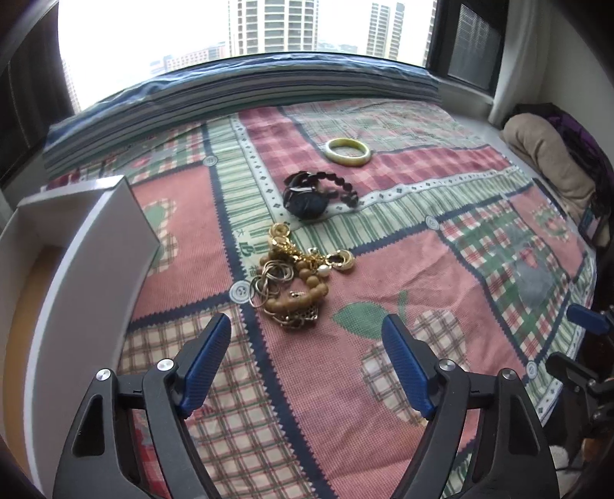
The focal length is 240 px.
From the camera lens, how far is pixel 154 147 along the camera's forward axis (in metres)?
0.378

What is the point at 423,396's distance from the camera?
62mm

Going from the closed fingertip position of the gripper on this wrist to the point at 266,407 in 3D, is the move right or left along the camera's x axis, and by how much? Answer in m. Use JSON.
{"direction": "left", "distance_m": 0.030}

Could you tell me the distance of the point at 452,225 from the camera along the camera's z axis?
10.96 inches

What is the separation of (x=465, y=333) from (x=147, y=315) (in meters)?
0.316

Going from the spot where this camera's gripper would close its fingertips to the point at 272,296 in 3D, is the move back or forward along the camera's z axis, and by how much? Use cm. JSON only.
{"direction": "forward", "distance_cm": 7.7}

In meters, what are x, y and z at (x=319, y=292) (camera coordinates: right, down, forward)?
(0.012, 0.032, 0.197)

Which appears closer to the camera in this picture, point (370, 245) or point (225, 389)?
point (225, 389)

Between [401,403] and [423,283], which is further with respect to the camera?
[423,283]

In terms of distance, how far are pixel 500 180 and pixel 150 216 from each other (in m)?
0.664

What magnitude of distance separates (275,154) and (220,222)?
0.163m

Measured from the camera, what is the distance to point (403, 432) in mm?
139

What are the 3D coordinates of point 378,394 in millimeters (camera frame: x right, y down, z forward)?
(60, 113, 162)

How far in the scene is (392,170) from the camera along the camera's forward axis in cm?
34.2

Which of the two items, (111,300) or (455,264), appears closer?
(111,300)

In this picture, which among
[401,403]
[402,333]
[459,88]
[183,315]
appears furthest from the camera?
[459,88]

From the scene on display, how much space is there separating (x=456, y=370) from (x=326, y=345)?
13.3 centimetres

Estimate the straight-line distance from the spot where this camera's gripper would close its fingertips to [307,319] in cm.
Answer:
6.5

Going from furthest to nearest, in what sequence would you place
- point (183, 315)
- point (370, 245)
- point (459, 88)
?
point (459, 88)
point (370, 245)
point (183, 315)

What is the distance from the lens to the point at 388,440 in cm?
13.6

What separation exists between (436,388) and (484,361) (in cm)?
18.5

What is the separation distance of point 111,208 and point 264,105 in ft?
1.479

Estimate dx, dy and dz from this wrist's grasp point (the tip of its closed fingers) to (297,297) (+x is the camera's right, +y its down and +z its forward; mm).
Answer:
(-6, 0, 61)

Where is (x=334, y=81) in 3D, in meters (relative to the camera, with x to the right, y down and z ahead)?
(0.075, -0.440, 0.487)

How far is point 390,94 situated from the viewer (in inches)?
21.68

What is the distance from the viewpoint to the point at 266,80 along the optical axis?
0.436 meters

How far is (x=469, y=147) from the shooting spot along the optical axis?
45.1 centimetres
